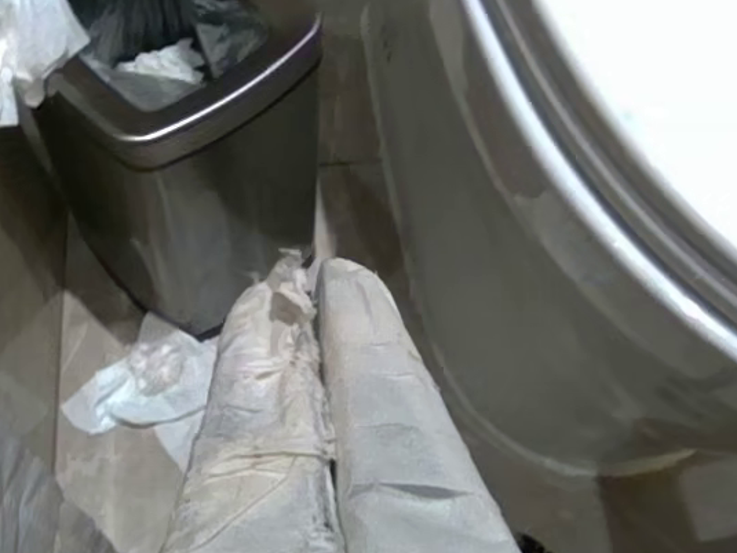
Input: Report the point-to-point distance between point x=412, y=273 and the steel bin at x=167, y=113. [cm] Number only.
Output: 33.8
Input: Of point x=46, y=375 and the steel bin at x=167, y=113, which has the smaller depth?
Output: steel bin at x=167, y=113
Input: How far does point x=131, y=488 sit from point x=653, y=424, in cm? Number only.
Output: 42.0
Input: Please tell me the depth of point x=683, y=284 as seen from the camera. [cm] Number only.
Output: 37.5
Input: Which sits in front relative to the camera, point x=529, y=171 or point x=412, y=273?
Output: point x=529, y=171
